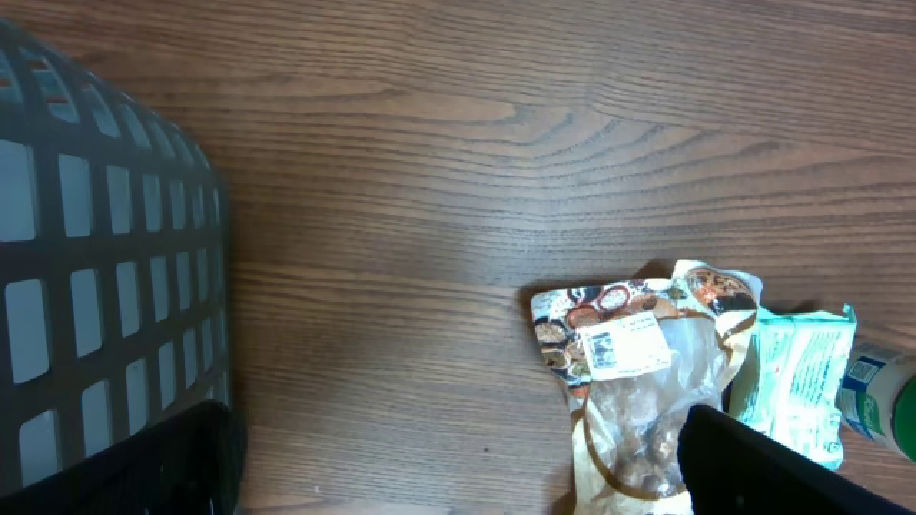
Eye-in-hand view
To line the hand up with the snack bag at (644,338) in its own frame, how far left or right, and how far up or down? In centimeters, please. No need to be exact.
Go 11 centimeters right and 10 centimeters down.
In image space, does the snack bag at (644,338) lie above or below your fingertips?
The snack bag at (644,338) appears above the fingertips in the frame.
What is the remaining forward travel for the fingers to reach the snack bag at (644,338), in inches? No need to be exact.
7 inches forward.
